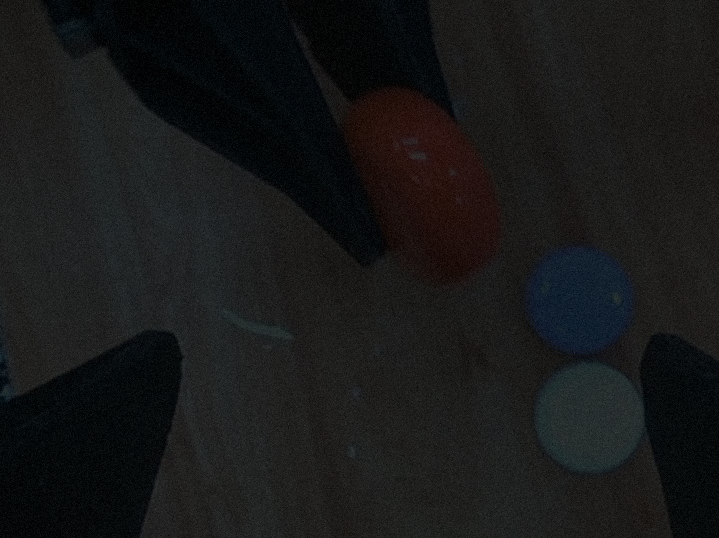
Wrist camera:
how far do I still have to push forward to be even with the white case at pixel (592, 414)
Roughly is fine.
4 in

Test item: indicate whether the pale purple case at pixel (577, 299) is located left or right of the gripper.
Right

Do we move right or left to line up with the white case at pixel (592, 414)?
Right

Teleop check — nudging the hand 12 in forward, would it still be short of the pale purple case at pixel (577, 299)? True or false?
False

